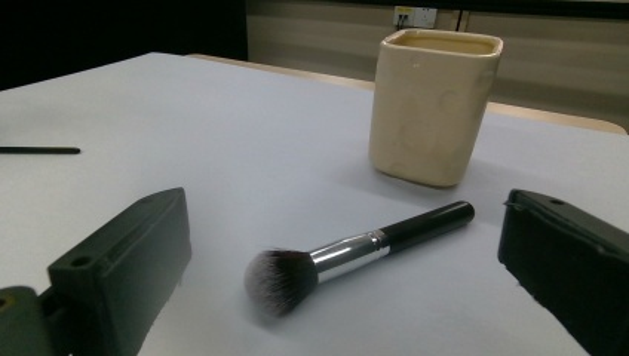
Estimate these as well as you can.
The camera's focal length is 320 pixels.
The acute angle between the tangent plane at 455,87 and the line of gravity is 1 deg.
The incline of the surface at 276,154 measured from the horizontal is 0 deg.
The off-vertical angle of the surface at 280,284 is 39 deg.
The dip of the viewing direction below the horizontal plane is 34 deg.
